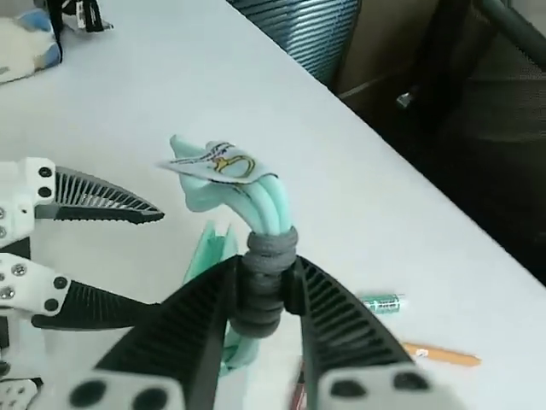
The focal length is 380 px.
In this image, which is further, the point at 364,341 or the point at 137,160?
the point at 137,160

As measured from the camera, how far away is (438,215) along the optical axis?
0.512m

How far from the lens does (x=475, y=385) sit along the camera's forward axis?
40.5 centimetres

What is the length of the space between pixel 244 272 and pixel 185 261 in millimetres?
288

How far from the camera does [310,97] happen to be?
0.582 m

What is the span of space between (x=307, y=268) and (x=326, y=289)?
0.012m

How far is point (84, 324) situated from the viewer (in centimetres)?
18.8

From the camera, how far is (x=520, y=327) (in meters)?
0.452

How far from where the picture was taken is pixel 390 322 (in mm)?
418

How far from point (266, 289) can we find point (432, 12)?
147.2 centimetres

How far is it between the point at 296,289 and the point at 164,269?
0.299 m

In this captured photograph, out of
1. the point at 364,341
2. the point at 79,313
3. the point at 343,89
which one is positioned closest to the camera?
the point at 364,341

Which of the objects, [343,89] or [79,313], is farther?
[343,89]

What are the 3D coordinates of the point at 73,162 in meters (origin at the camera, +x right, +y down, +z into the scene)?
(-0.235, -0.048, 0.437)

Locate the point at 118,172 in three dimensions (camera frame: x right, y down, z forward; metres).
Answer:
(-0.187, -0.038, 0.443)

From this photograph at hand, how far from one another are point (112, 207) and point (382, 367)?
0.589 ft

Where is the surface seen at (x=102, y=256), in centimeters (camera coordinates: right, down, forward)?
(-17.8, 5.1, 38.6)

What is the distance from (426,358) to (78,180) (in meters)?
0.372

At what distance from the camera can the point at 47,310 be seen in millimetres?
173

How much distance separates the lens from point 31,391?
29.9 centimetres

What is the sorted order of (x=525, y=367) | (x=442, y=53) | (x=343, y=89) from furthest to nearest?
(x=343, y=89), (x=442, y=53), (x=525, y=367)

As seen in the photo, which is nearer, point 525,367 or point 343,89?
point 525,367

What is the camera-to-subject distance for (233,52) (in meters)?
0.600
